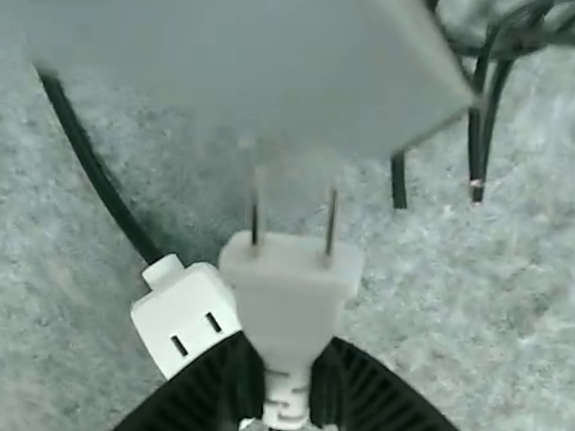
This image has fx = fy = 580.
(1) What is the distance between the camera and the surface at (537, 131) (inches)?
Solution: 7.8 inches
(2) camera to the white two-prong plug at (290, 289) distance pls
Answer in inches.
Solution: 3.7 inches
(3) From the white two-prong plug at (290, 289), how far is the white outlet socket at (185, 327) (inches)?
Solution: 3.5 inches
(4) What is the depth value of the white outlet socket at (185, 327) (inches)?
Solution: 6.9 inches
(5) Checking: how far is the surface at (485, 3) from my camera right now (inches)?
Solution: 8.0 inches
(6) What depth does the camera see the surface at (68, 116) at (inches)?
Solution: 7.7 inches
